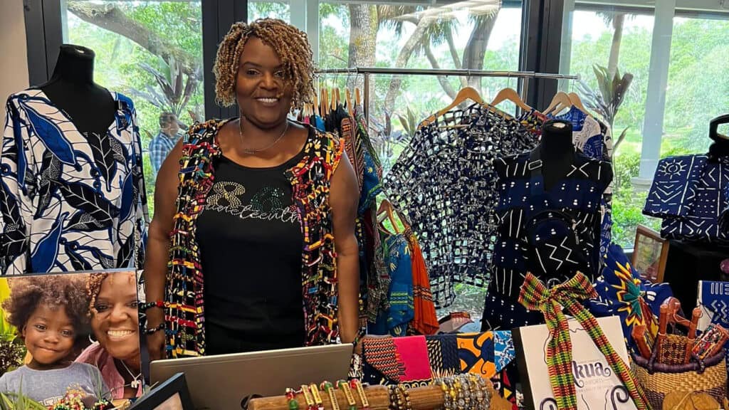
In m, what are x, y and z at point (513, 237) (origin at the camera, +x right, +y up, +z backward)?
(0.42, -0.09, -1.56)

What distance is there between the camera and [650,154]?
114 inches

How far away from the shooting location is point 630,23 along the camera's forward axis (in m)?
2.78

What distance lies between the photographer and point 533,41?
8.97 ft

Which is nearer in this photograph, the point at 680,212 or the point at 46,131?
the point at 46,131

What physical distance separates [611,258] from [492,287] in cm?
36

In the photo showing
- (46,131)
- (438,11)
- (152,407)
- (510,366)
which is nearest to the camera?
(152,407)

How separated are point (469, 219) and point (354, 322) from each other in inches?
37.2

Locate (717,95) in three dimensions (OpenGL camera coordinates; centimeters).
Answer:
(188, 58, -293)

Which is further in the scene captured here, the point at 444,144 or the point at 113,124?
the point at 444,144

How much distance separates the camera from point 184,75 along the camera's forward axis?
2475 millimetres

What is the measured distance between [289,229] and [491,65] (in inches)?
73.4

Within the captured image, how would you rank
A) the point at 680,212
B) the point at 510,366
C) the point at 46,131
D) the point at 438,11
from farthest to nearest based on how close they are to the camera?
the point at 438,11 → the point at 680,212 → the point at 46,131 → the point at 510,366

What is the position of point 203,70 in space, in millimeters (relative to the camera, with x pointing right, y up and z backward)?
(-722, 604, -2477)

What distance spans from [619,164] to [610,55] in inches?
22.0

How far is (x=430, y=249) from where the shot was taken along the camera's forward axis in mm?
2160

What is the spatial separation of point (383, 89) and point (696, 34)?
1.66 metres

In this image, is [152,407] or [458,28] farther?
[458,28]

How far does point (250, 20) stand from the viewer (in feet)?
8.11

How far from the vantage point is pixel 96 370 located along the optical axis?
0.90 meters

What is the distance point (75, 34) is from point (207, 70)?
0.56 meters

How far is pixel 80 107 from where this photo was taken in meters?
1.53

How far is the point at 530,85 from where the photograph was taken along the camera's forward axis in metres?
2.78
